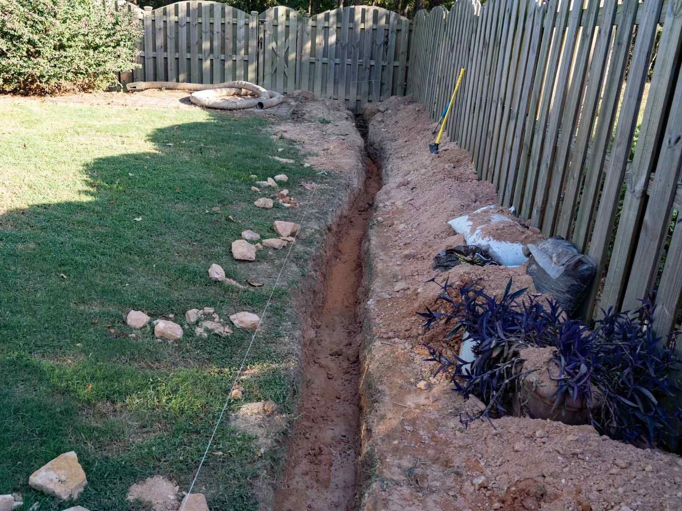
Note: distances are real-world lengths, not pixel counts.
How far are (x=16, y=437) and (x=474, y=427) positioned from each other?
7.64 feet

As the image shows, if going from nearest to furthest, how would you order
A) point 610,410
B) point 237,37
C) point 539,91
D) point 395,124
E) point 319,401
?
point 610,410 → point 319,401 → point 539,91 → point 395,124 → point 237,37

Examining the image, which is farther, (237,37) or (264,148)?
(237,37)

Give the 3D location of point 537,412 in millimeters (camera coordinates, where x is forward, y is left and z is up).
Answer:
(2950, -1009, -806)

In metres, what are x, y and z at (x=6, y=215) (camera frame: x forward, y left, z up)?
(5.11, 2.97, 0.36)

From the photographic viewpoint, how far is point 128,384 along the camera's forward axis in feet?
11.0

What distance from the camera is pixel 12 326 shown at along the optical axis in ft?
11.9

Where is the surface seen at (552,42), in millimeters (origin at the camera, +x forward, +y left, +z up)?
(4868, -1795, 1804)

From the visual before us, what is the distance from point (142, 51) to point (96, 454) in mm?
11764

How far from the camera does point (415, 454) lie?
3.05m

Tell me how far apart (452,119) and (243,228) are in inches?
157

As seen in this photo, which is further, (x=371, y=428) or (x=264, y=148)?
(x=264, y=148)

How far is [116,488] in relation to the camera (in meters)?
2.68

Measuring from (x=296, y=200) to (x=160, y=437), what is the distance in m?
4.01

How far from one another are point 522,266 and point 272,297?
1924 mm

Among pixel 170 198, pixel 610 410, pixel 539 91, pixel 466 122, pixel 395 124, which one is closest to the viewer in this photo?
pixel 610 410

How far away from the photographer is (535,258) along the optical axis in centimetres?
406

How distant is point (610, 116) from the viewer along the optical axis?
367 centimetres

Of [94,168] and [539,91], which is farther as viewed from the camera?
[94,168]

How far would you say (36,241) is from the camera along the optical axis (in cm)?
469

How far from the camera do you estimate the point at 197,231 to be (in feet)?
17.7

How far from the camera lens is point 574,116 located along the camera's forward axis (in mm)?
4232

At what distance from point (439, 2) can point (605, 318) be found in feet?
42.8
